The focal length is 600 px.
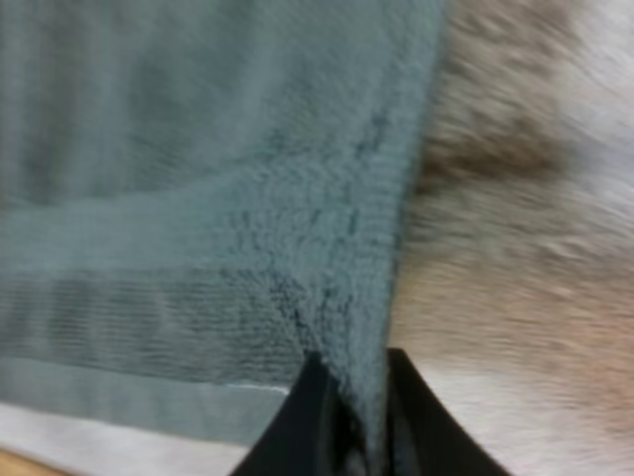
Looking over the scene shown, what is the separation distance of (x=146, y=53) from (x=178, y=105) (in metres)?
0.016

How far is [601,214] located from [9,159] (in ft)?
0.580

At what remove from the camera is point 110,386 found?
7.57 inches

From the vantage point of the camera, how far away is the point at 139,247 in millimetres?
173

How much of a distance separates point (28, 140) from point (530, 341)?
16.1 centimetres

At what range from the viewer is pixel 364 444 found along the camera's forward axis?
7.5 centimetres

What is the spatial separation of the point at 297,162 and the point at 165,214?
0.154 feet

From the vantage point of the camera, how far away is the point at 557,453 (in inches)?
6.18

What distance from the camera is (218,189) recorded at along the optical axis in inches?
6.14

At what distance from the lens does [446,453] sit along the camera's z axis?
5.6 cm

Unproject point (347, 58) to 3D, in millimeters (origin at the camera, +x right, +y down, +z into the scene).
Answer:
(5, -40, 129)

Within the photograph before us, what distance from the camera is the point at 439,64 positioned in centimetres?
12.1

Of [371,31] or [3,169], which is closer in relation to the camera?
[371,31]

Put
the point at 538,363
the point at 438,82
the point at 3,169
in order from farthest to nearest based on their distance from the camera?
the point at 3,169
the point at 538,363
the point at 438,82

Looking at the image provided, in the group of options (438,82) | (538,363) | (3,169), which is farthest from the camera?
(3,169)

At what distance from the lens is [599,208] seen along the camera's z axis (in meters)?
0.139

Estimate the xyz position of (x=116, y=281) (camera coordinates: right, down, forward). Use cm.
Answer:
(-6.1, 1.0, 17.9)

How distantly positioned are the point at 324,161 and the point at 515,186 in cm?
4.9

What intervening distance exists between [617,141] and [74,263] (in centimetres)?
15.5

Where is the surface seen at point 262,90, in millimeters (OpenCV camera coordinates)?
(-15, -37, 142)

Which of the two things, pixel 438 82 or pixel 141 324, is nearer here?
pixel 438 82

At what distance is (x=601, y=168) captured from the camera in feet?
0.449

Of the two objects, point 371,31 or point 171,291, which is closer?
point 371,31
